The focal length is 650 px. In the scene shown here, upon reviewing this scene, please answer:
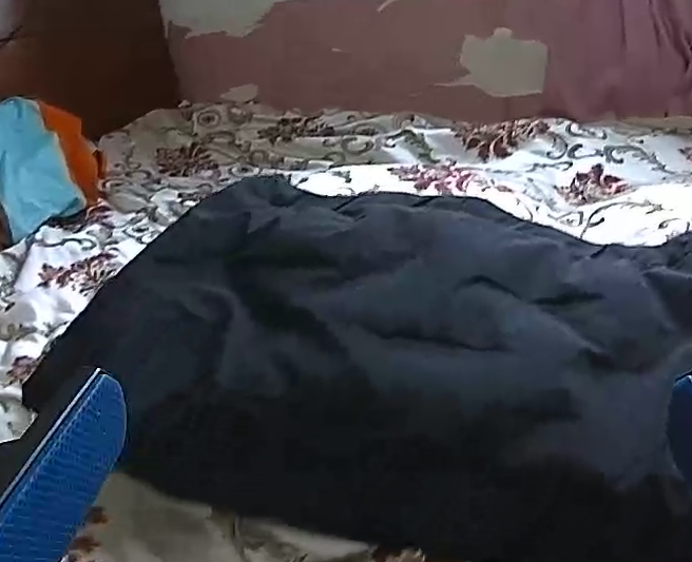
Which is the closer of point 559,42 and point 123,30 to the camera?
point 559,42

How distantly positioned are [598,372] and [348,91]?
1.435 meters

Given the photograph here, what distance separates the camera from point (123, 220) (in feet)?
3.746

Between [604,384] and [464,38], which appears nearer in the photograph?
[604,384]

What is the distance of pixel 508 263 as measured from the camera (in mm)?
462

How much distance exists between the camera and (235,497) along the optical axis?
16.02 inches

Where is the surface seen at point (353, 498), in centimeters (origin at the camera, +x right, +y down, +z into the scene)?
(0.3, 12.9, 37.0)

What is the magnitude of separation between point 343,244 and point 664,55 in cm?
116.4

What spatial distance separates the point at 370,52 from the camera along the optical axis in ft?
5.304

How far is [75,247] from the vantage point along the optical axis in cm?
100.9

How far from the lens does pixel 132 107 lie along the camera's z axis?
1635mm

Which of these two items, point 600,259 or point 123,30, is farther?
point 123,30

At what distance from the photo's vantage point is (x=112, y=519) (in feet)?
1.358

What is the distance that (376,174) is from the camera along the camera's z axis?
989mm

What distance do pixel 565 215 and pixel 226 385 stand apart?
0.664 metres

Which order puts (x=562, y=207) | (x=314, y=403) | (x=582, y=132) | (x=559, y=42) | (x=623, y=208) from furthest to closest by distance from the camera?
(x=559, y=42), (x=582, y=132), (x=562, y=207), (x=623, y=208), (x=314, y=403)

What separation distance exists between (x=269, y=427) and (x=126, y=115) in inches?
56.42

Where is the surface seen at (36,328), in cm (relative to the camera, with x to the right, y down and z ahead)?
(-39.3, 7.0, 76.3)

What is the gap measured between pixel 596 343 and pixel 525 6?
4.161 ft

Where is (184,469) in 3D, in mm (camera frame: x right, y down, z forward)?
(-107, 126, 410)

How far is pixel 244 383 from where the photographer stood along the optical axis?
406 mm

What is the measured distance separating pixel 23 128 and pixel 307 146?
0.604 metres

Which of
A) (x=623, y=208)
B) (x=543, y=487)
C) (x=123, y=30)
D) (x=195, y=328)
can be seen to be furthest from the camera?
(x=123, y=30)
